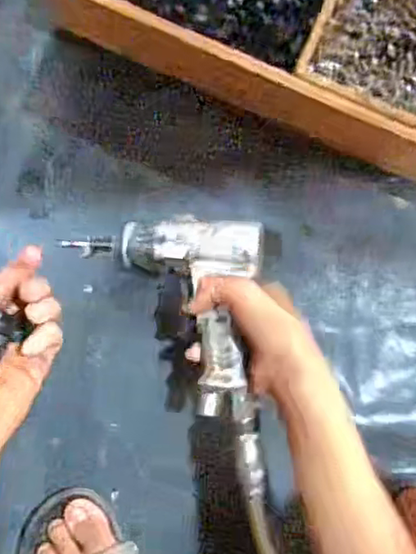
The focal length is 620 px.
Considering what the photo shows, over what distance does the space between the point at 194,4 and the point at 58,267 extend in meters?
0.26

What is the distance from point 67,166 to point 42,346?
0.805 ft

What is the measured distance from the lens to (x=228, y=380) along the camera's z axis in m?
0.50

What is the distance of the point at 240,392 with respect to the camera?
1.630ft

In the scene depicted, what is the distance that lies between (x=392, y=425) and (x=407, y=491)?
5.9 cm

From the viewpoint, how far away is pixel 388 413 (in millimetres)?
568

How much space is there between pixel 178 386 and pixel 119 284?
0.361 feet

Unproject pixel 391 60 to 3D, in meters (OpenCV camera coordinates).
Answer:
(0.156, -0.185, 0.562)

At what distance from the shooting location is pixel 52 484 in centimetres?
55.0

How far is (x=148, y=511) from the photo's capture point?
553mm

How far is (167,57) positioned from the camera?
0.59 metres

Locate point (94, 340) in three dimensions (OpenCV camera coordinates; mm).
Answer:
(-107, 61, 574)

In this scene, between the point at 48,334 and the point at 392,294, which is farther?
the point at 392,294

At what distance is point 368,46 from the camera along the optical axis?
0.56 metres

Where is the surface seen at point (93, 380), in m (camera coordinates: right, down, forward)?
(-0.108, 0.098, 0.571)

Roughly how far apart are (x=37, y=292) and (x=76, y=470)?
224 mm

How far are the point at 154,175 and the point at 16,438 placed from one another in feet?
0.91

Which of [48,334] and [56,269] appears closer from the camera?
[48,334]

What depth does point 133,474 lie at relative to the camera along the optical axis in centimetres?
55.9

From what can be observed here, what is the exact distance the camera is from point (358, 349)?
60.4cm
